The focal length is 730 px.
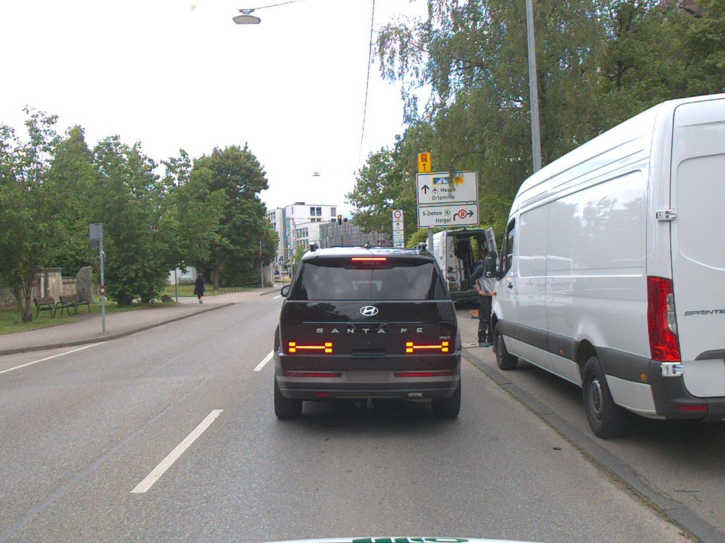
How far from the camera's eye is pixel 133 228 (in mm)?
33283

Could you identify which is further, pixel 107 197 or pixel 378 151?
pixel 378 151

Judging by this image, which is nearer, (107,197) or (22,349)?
(22,349)

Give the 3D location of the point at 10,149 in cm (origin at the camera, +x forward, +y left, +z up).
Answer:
(2253, 1078, 358)

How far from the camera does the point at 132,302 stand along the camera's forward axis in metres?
34.4

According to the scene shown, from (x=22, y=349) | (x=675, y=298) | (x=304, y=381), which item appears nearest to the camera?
(x=675, y=298)

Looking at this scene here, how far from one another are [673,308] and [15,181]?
2226cm

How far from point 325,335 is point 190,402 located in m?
2.46

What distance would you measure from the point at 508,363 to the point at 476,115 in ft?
42.4

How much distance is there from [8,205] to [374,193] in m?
45.0

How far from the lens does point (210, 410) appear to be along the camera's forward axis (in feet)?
26.2

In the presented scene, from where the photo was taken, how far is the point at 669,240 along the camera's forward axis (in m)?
5.06

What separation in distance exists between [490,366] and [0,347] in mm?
12121

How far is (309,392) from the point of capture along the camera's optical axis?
21.9 feet

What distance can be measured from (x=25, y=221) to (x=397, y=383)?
1876 centimetres

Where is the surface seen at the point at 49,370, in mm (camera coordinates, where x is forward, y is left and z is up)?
(12825, 5458, -1651)

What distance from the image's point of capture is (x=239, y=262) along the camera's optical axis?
62.2 m

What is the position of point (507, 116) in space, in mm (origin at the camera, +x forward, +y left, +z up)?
(20179, -4016, 4100)

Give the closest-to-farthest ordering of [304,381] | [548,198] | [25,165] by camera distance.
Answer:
[304,381] → [548,198] → [25,165]

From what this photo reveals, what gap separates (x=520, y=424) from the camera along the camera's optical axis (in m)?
7.18

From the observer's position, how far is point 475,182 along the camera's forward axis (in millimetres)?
23871

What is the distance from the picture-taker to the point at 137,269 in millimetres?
33136

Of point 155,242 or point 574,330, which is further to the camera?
point 155,242
